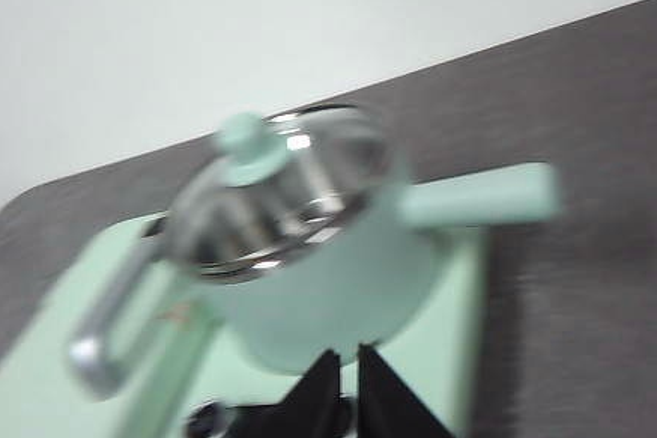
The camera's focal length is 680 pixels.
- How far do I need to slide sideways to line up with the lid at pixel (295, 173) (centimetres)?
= 3 left
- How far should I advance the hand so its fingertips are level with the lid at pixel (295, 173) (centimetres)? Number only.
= 28
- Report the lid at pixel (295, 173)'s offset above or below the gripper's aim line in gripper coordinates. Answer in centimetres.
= 5 down
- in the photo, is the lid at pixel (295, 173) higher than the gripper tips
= yes
